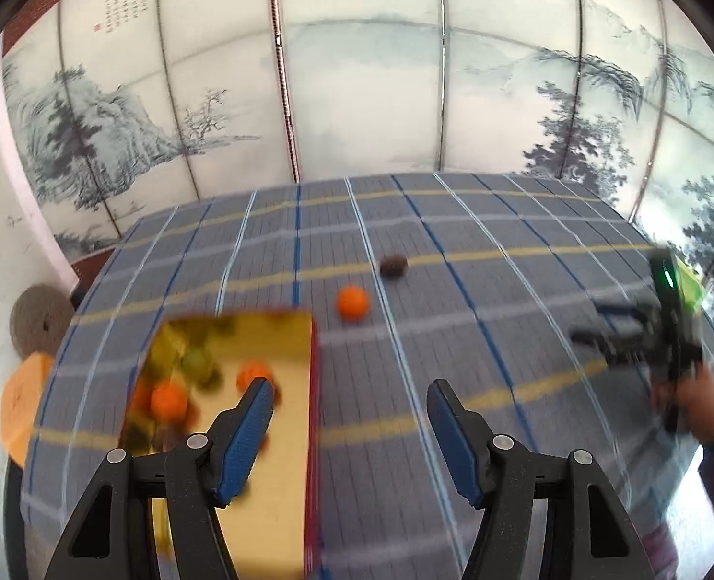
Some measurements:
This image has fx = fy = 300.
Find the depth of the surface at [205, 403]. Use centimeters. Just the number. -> 25.4
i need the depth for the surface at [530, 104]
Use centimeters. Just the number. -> 72.8
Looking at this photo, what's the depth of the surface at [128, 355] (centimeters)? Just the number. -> 29.4
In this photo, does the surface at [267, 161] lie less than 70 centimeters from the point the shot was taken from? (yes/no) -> no
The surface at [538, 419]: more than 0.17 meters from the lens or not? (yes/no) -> yes
